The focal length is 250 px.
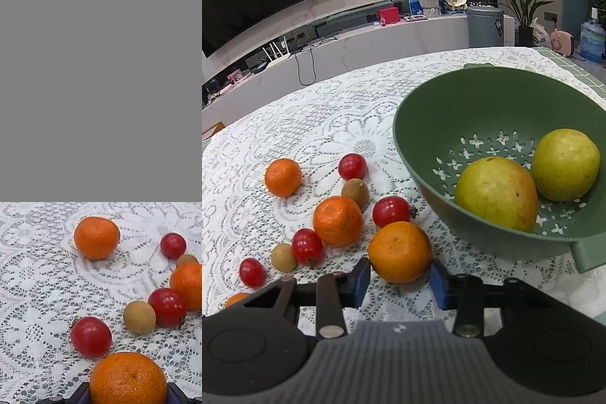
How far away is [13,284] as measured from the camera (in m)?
0.234

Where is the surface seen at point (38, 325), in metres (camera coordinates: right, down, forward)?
(-0.052, 0.018, 0.205)

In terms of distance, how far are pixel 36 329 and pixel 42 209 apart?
0.669 ft

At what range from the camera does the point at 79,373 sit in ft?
0.582

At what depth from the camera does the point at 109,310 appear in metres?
0.222

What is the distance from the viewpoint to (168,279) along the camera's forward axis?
255 mm

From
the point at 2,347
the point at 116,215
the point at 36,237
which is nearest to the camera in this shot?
the point at 2,347

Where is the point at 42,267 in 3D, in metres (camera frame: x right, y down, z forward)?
(-0.059, -0.036, 0.251)

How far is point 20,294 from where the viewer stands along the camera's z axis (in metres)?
0.227

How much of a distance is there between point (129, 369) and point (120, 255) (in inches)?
6.70

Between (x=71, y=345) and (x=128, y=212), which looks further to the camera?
(x=128, y=212)

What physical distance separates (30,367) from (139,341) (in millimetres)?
88

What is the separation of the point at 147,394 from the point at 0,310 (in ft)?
0.491

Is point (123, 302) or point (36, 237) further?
point (36, 237)

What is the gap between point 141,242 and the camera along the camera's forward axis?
0.296 meters

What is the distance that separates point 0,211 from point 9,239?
0.271ft

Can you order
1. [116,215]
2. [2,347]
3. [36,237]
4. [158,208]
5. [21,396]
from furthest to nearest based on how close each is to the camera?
[158,208], [116,215], [36,237], [2,347], [21,396]

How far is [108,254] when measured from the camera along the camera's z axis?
0.833ft

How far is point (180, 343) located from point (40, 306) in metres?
0.124

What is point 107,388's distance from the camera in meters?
0.126

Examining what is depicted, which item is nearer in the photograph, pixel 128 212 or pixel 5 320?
pixel 5 320

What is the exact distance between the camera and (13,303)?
219mm

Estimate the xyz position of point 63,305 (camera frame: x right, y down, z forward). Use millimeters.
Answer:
(-33, 2, 220)
